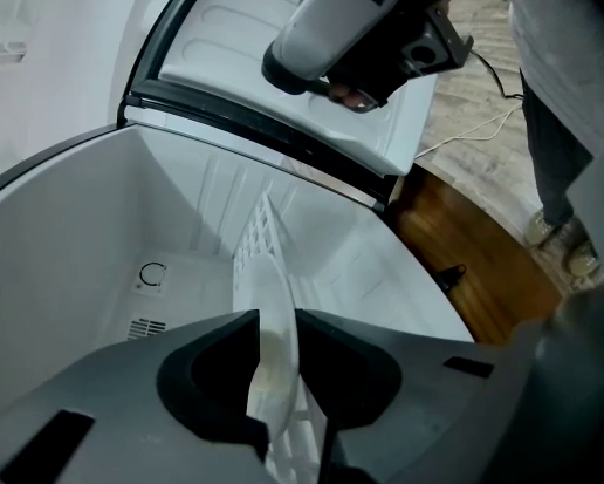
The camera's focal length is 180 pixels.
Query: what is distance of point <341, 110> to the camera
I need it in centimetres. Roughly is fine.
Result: 24 centimetres
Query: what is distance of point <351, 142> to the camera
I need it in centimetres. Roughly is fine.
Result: 23 centimetres
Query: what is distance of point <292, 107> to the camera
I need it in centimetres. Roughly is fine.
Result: 20 centimetres
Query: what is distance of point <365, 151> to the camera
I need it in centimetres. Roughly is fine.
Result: 25 centimetres
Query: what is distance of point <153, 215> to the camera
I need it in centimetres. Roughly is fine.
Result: 22 centimetres
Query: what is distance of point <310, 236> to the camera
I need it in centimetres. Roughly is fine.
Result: 35 centimetres
